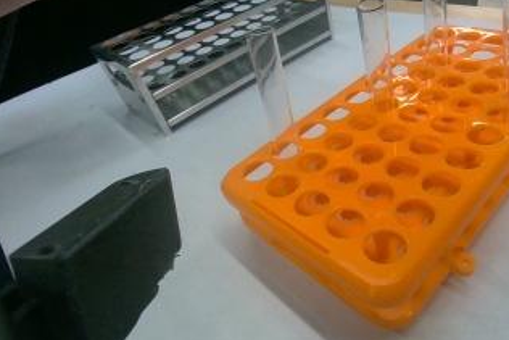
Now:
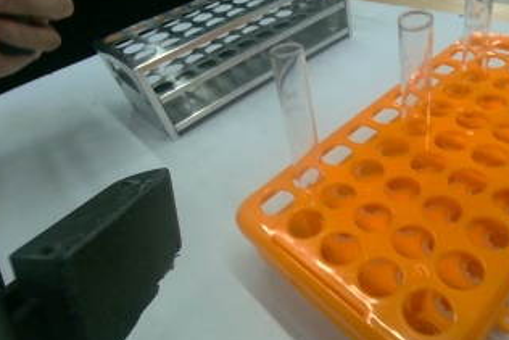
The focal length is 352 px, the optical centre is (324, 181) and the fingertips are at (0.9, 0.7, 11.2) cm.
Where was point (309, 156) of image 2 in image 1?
[287, 133]
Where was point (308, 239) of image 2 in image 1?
[284, 197]
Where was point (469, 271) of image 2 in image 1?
[425, 217]
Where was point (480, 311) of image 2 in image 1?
[430, 244]
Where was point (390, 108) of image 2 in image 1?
[363, 92]
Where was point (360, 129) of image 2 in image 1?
[335, 111]
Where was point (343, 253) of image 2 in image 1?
[315, 208]
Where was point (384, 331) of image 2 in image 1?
[345, 262]
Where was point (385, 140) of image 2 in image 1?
[356, 117]
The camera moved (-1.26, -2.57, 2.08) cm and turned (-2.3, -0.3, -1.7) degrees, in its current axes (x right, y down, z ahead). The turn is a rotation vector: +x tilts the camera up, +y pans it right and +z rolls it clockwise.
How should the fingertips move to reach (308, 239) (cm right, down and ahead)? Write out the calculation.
Same point in image 1: (284, 197)
Lens distortion: small
Without the rotation = (284, 197) rotated by (2.3, 0.3, 1.7) degrees = (286, 182)
Parallax in y = 182 - 239 = -57 px
Pixels from centre = 182 - 181 = 1 px
Depth = (focal length * move down - pixels from centre * move ahead) / parallax = (352 * (-2.57) - 1 * 2.08) / (-57) = (-904.64 - 2.08) / (-57) = -906.72 / (-57) = 15.9 cm
Right of the camera = (x - centre x) * depth / focal length = (308 - 324) * 15.9 / 352 = -0.7 cm
Down from the camera = (y - centre y) * depth / focal length = (239 - 181) * 15.9 / 352 = 2.6 cm
Offset = (right, down, depth) - fingertips = (-0.7, 2.6, 15.9) - (0.9, 0.7, 11.2) = (-1.6, 1.9, 4.7) cm
Would closing now pinch that exact spot? no
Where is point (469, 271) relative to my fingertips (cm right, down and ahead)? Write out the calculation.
Same point in image 1: (425, 217)
Lens distortion: small
Without the rotation = (425, 217) rotated by (2.3, 0.3, 1.7) degrees = (426, 206)
Parallax in y = 206 - 271 = -65 px
Pixels from centre = 206 - 181 = 25 px
Depth = (focal length * move down - pixels from centre * move ahead) / parallax = (352 * (-2.57) - 25 * 2.08) / (-65) = (-904.64 - 52) / (-65) = -956.64 / (-65) = 14.7 cm
Right of the camera = (x - centre x) * depth / focal length = (469 - 324) * 14.7 / 352 = 6.1 cm
Down from the camera = (y - centre y) * depth / focal length = (271 - 181) * 14.7 / 352 = 3.8 cm
Offset = (right, down, depth) - fingertips = (6.1, 3.8, 14.7) - (0.9, 0.7, 11.2) = (5.2, 3.1, 3.5) cm
Would closing now pinch that exact spot? no
